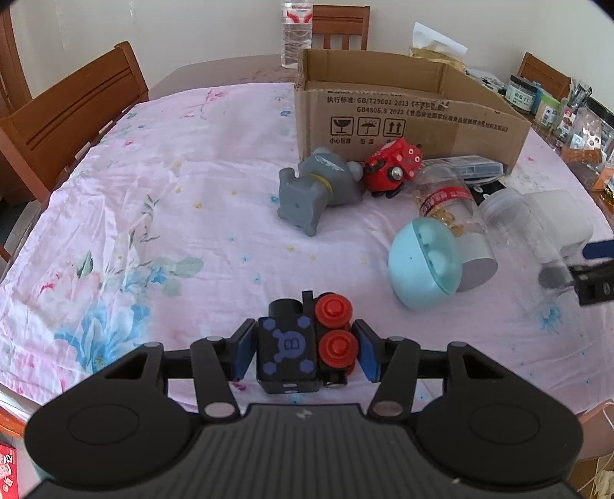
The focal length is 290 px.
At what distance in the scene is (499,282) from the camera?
18.3 cm

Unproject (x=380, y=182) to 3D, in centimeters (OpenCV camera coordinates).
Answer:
(6.1, -5.9, 21.4)

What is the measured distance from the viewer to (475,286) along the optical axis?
17.5cm

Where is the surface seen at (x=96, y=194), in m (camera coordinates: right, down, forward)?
(-0.225, -0.069, 0.247)

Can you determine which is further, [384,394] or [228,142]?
[228,142]

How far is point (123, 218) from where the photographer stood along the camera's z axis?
0.221 meters

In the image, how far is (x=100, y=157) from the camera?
0.984 ft

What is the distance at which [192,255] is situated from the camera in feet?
0.655

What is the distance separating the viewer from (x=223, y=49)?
1.058 m

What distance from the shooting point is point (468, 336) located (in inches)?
6.26

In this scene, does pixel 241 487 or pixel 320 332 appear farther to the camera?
pixel 320 332

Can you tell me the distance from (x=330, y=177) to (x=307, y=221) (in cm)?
3.7

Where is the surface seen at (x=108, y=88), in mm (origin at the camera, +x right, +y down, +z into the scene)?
(-411, -357, 415)

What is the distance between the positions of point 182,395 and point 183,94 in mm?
477

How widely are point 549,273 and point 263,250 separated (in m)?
0.251

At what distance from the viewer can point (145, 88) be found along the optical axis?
0.503m

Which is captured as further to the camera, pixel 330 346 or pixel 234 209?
pixel 234 209

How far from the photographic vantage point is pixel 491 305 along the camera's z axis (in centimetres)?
17.2

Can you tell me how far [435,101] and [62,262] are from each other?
14.60 inches

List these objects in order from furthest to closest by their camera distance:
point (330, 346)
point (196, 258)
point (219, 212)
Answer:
point (219, 212), point (196, 258), point (330, 346)

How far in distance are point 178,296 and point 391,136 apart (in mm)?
225

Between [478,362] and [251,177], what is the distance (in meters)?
0.233

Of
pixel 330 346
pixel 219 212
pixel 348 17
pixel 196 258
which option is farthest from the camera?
pixel 348 17
